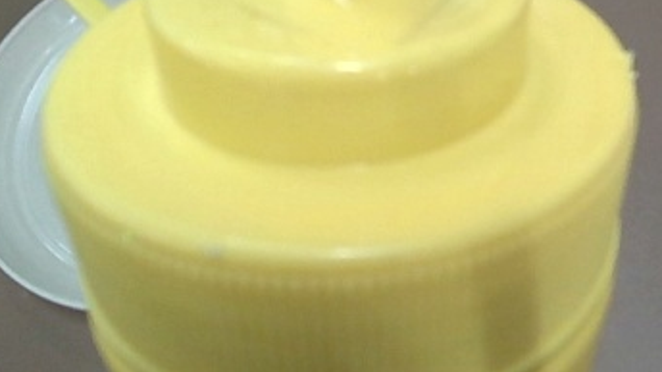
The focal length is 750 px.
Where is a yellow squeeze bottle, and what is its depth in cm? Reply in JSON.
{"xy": [337, 228], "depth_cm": 6.2}
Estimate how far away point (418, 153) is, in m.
0.07
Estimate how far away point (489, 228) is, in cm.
6.5
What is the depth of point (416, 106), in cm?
6.7
